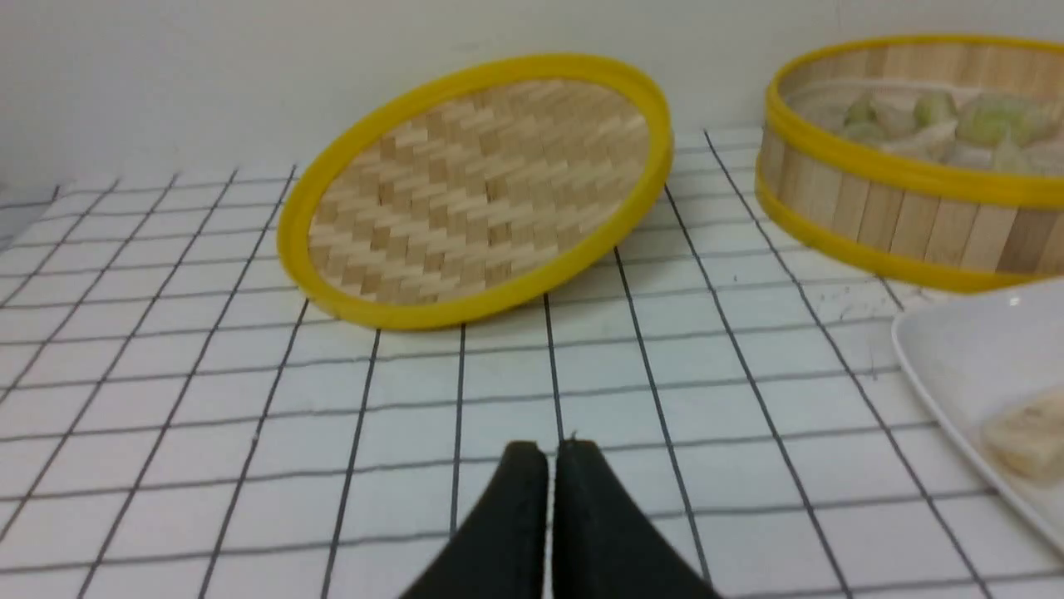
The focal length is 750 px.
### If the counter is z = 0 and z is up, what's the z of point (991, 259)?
Its height is 23 millimetres.

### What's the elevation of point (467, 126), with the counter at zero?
Its height is 43 millimetres.

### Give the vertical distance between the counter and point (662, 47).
Its height is 73 millimetres.

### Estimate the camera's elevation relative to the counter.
The camera is at 245 millimetres.

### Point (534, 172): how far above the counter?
Its height is 33 millimetres.

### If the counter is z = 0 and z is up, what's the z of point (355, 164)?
Its height is 28 millimetres.

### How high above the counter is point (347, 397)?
Its height is 0 millimetres.

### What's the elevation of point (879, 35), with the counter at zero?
It's 69 millimetres up.

